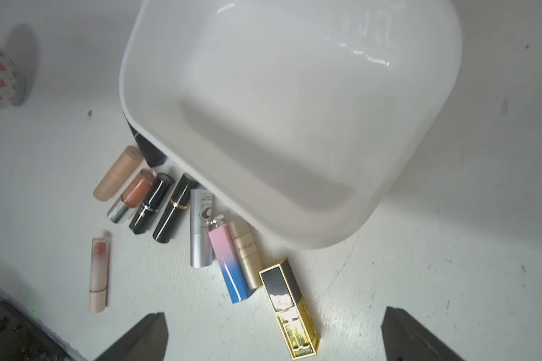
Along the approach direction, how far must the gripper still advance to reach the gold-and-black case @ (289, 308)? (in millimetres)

74 mm.

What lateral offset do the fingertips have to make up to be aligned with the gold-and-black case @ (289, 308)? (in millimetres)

Right 25 mm.

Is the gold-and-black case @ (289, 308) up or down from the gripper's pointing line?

Down.

